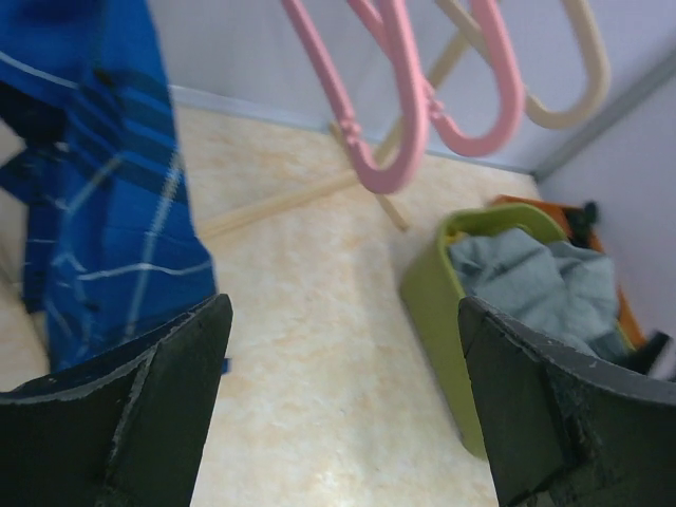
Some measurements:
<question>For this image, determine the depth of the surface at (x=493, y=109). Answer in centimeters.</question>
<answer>89.1</answer>
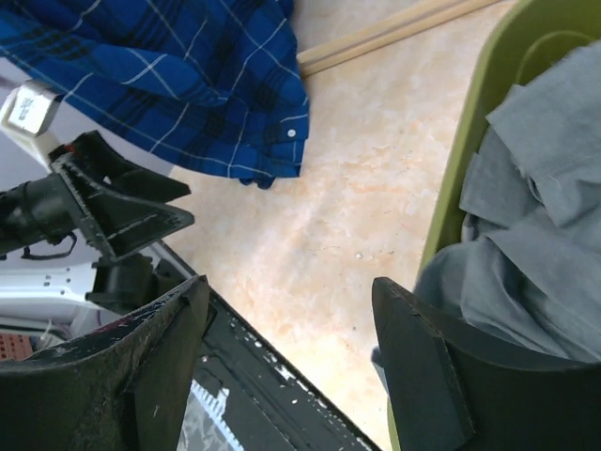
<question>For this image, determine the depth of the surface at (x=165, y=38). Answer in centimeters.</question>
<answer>47.1</answer>
